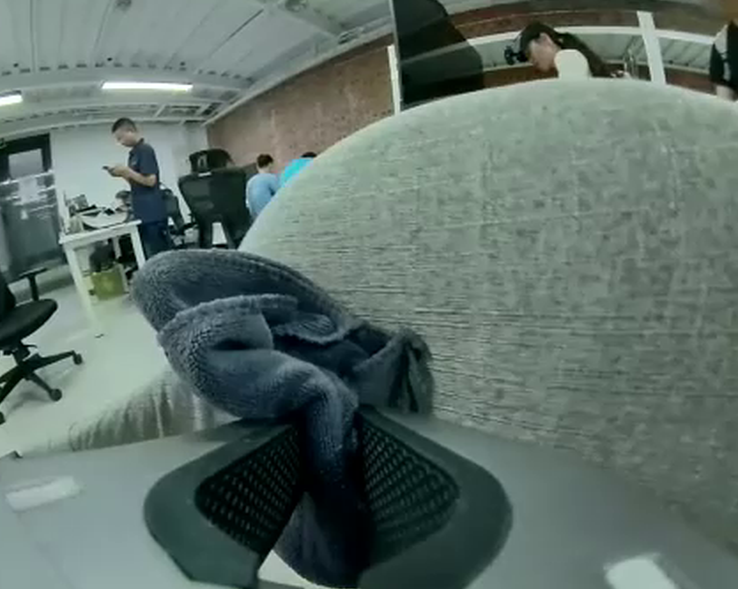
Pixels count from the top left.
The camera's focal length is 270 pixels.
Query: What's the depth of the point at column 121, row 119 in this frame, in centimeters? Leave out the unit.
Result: 120.7
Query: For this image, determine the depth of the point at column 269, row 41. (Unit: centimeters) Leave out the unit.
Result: 233.9
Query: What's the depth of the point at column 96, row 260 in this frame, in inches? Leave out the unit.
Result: 85.5
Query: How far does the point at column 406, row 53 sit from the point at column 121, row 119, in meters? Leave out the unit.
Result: 1.968
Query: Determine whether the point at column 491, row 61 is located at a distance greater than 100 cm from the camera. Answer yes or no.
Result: Yes.
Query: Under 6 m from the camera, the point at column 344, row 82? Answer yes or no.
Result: Yes.
